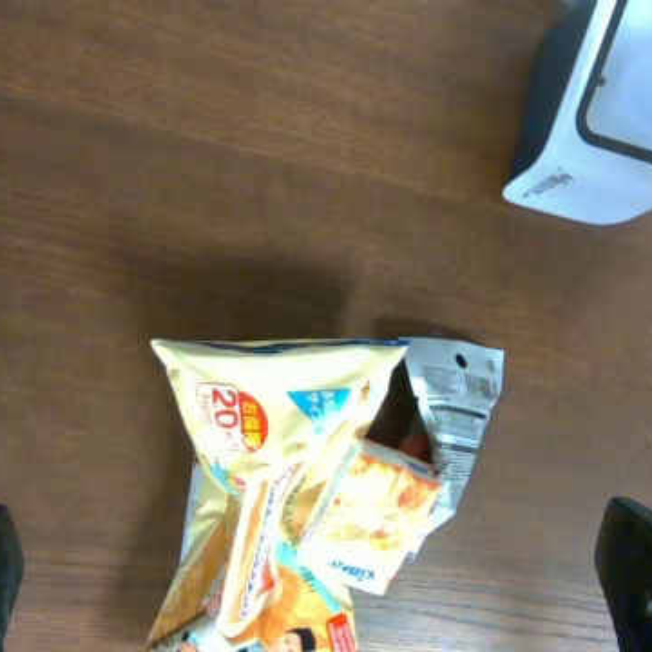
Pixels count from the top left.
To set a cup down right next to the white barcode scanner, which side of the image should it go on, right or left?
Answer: Right
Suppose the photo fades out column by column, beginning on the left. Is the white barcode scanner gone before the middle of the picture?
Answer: No
